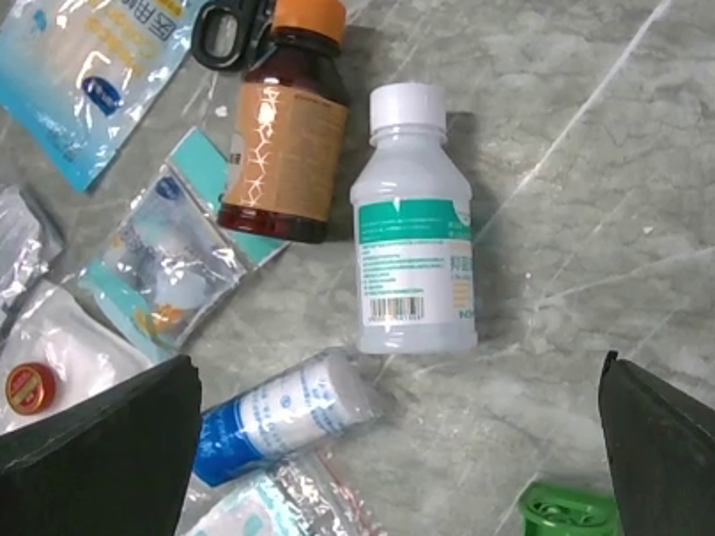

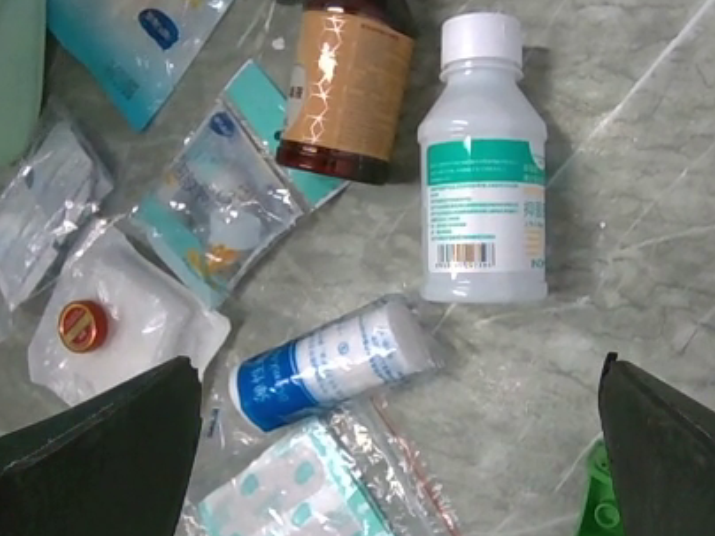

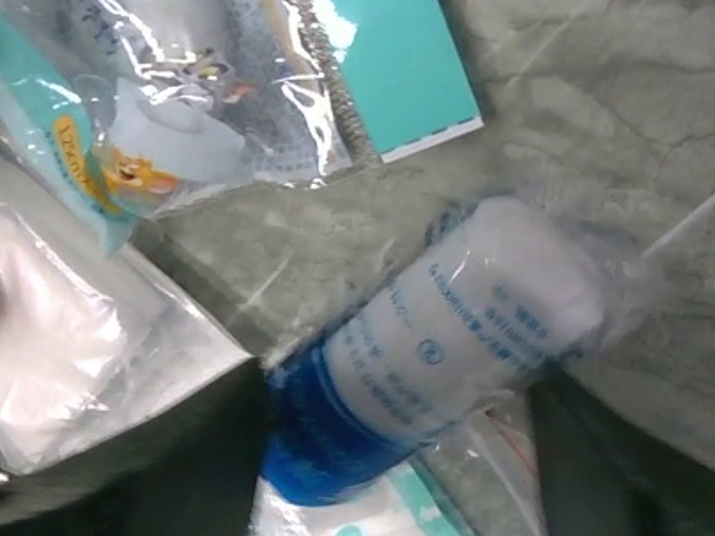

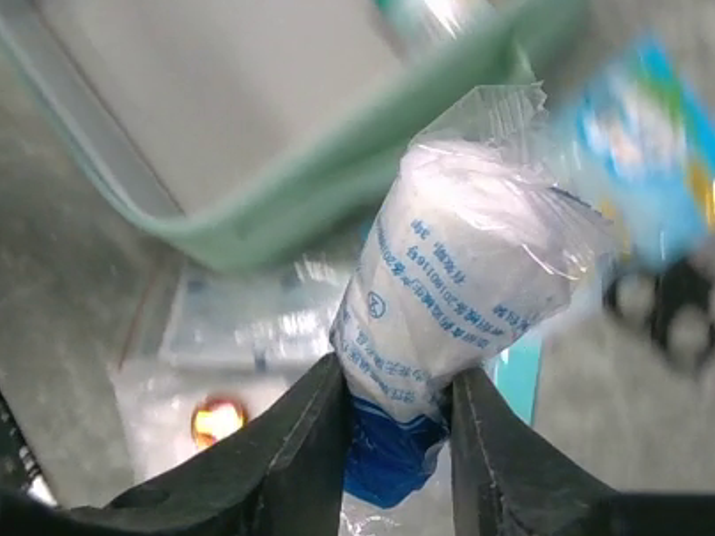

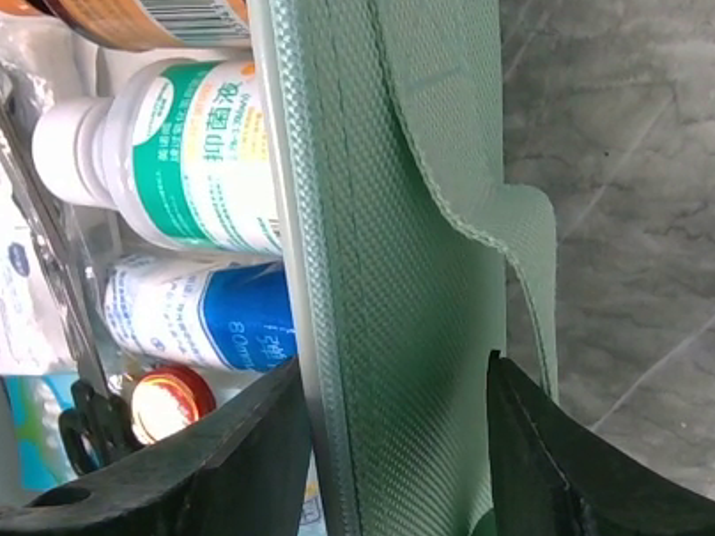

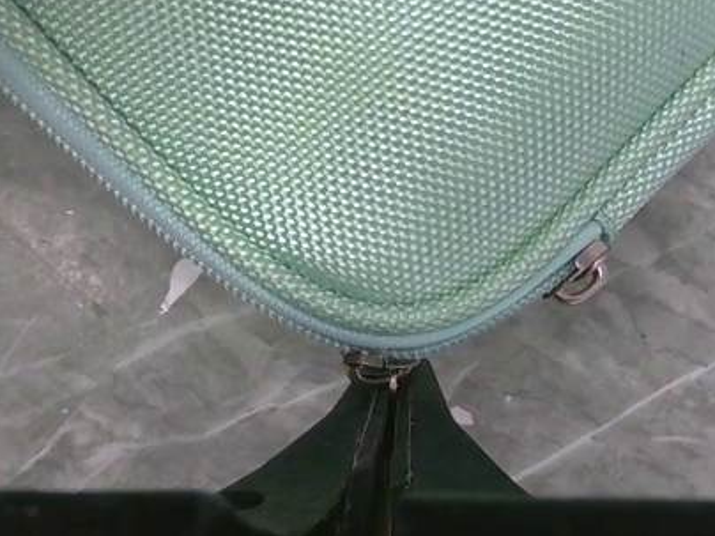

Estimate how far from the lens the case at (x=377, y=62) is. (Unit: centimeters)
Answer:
10.6 centimeters
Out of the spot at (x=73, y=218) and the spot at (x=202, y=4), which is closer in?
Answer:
the spot at (x=202, y=4)
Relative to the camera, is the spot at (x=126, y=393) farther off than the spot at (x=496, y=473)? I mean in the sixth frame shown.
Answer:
yep
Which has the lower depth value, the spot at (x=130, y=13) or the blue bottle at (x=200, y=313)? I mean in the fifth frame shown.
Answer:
the spot at (x=130, y=13)
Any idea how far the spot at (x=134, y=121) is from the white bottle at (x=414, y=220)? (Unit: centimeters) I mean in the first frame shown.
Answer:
18.0 centimeters
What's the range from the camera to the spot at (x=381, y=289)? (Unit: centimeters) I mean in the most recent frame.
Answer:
10.9 centimeters
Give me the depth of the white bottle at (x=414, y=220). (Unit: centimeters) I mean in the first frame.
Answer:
24.6 centimeters
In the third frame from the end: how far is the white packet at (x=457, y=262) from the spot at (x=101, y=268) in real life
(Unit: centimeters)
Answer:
29.9 centimeters
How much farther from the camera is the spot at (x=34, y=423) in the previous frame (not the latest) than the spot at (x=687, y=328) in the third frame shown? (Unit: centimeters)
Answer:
14.1 centimeters
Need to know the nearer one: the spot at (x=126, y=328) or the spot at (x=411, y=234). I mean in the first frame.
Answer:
the spot at (x=411, y=234)
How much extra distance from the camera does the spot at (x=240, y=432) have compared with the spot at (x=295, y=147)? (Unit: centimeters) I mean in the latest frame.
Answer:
9.3 centimeters
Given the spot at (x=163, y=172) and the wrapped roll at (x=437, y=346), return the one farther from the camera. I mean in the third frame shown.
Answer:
the spot at (x=163, y=172)
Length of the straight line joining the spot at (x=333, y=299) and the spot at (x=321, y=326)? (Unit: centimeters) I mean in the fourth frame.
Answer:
1.5 centimeters
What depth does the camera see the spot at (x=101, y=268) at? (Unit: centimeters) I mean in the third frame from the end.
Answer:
37.4 centimeters
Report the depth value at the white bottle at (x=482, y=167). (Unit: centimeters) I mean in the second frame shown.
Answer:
22.8 centimeters
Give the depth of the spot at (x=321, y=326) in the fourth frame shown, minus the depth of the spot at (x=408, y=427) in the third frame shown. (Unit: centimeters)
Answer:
21.0 centimeters
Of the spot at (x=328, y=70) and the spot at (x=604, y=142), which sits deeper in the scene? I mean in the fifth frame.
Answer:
the spot at (x=604, y=142)
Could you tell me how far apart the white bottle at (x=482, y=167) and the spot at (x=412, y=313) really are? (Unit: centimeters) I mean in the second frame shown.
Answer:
7.7 centimeters
